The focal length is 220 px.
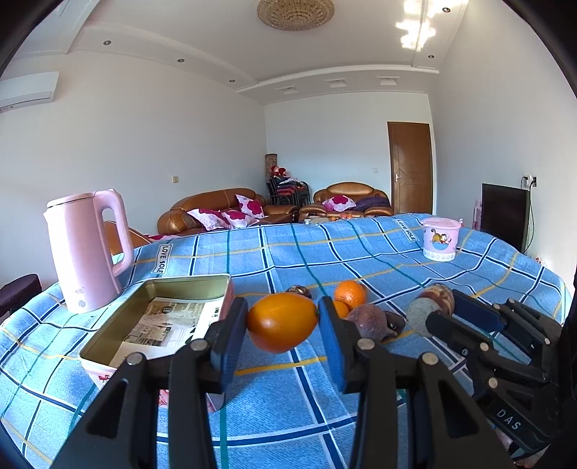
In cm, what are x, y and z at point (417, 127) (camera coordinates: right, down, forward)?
(268.4, -236.6, 331.5)

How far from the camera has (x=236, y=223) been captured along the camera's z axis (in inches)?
102.24

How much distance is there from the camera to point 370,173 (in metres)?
3.923

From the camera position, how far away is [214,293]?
32.7cm

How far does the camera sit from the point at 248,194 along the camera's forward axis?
358.3cm

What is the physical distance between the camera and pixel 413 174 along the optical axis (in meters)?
3.652

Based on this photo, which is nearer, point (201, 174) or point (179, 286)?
point (179, 286)

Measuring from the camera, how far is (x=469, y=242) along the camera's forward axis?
0.399 m

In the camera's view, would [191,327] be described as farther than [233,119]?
No

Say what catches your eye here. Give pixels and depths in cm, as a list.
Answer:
- orange fruit (281, 321): 10.5 cm
- table (288, 397): 16.0 cm
- tin box (159, 318): 28.3 cm

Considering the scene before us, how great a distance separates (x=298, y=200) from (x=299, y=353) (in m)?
3.975

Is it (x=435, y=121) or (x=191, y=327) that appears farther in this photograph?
(x=435, y=121)

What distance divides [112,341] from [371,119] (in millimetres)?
4761

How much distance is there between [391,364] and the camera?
0.064 metres

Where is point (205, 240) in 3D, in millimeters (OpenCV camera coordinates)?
(-182, -14, 505)

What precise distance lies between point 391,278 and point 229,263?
0.320 meters

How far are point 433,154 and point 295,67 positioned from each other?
3080 mm

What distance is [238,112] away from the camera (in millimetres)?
3574
